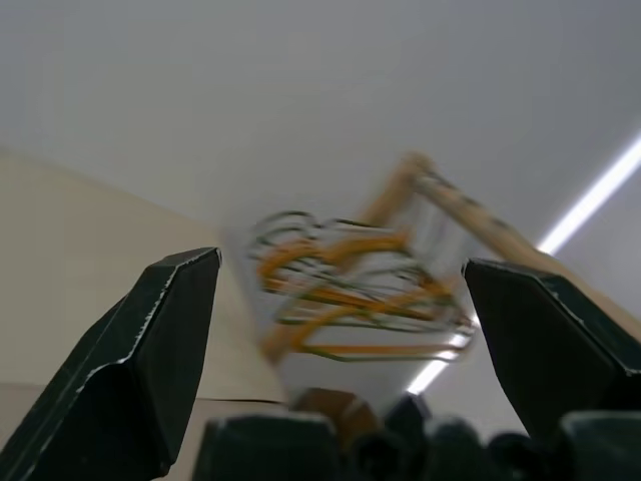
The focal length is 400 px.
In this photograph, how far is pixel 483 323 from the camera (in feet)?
0.32

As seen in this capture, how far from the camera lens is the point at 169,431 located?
0.232ft

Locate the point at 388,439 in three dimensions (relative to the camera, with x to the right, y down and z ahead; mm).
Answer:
(12, 33, 64)

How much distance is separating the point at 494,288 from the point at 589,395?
3.2 cm

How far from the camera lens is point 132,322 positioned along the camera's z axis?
6.4cm

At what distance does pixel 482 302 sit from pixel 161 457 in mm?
79

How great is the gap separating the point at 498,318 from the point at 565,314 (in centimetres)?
2.1

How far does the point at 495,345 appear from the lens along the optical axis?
89mm

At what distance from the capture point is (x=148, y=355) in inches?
2.45

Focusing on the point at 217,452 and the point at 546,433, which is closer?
the point at 217,452

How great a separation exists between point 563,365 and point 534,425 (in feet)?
0.06

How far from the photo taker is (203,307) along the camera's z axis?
0.10m

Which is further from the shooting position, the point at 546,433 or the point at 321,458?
the point at 546,433

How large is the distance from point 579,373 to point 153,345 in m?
0.07

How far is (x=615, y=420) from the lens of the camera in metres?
0.06

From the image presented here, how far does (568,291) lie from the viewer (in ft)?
0.24

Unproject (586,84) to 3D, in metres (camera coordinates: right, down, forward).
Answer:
(0.570, -0.325, 0.824)

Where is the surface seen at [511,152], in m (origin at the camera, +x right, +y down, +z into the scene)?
(0.413, -0.183, 0.832)

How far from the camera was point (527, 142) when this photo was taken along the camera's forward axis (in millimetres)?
833
